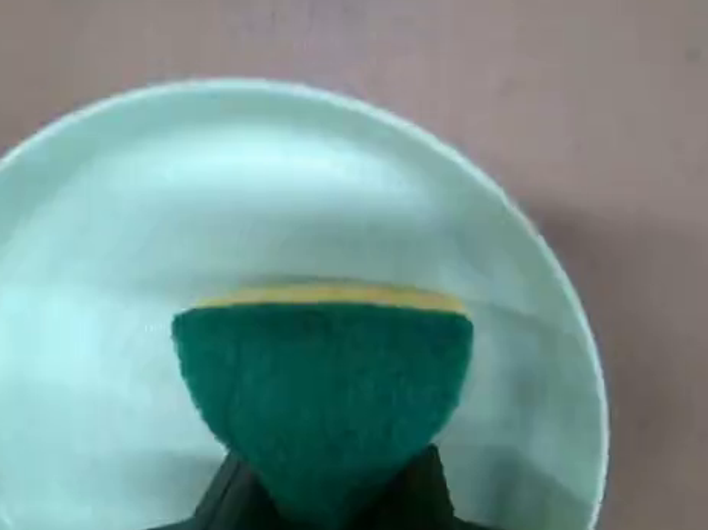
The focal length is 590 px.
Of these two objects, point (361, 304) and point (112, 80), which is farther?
point (112, 80)

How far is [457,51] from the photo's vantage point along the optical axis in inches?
5.86

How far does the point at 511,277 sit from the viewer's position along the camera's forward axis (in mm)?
148

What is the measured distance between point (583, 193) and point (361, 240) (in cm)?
5.9

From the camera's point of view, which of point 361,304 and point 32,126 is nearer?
point 361,304

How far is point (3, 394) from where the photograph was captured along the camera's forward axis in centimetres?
16.5

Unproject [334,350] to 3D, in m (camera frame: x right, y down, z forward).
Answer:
(-0.004, 0.017, 0.113)

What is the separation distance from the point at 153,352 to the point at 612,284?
4.97 inches

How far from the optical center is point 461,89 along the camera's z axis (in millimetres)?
150

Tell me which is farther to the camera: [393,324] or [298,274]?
[298,274]

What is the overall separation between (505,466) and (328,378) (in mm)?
77

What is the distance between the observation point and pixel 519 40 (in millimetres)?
148

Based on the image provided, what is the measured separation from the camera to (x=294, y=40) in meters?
0.151

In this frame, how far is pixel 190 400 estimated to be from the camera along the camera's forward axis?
16.6 cm

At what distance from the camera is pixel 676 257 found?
154 millimetres

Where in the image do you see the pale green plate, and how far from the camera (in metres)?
[61, 300], 0.162 metres

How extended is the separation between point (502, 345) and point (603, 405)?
29 millimetres

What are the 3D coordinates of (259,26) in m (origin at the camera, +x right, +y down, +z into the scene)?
(-0.024, -0.060, 0.151)

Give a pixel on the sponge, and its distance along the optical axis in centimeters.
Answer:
[321, 374], 11.4 centimeters
